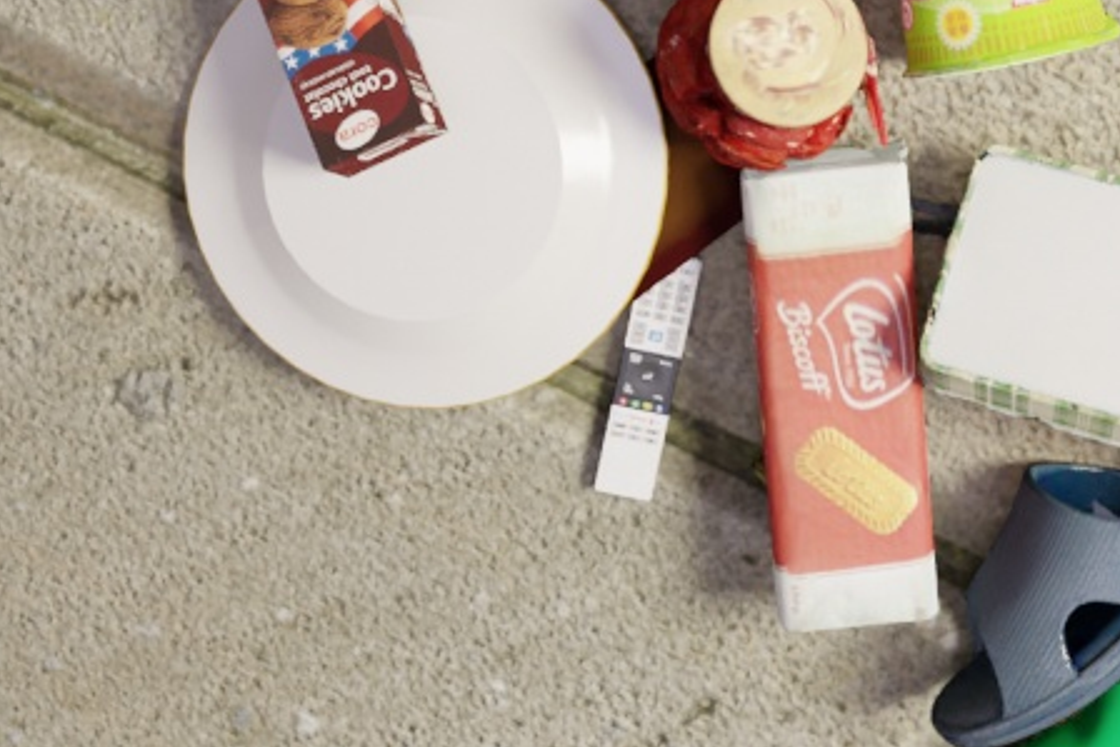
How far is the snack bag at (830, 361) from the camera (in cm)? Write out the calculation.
Edges: (827, 152), (861, 628)
Real size: about 22.1 cm
Size in pixels = sqrt((861 - 827)^2 + (628 - 152)^2) = 477 px
Focal length: about 2290 px
Depth = focal length * real size / size in pixels = 2290 * 22.1 / 477 = 106.1 cm
